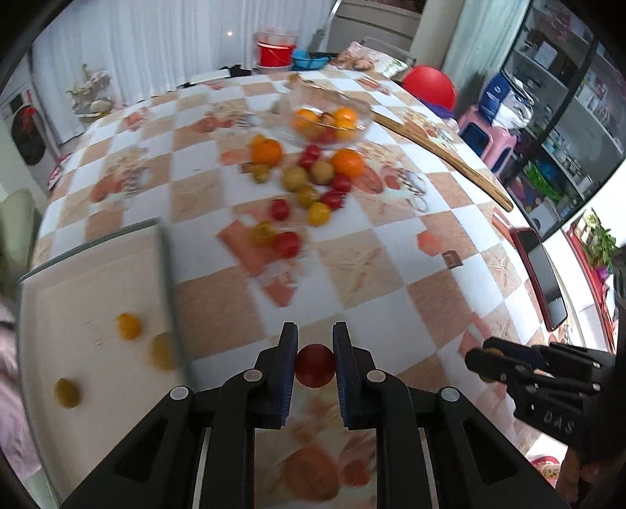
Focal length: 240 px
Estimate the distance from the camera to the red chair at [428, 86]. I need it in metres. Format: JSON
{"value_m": 0.853}
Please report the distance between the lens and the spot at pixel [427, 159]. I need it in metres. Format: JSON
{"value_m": 0.315}
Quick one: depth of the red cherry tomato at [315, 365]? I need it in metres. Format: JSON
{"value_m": 0.098}
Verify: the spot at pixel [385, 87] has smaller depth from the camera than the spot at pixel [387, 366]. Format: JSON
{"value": false}
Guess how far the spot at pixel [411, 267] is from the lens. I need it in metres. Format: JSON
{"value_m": 0.221}
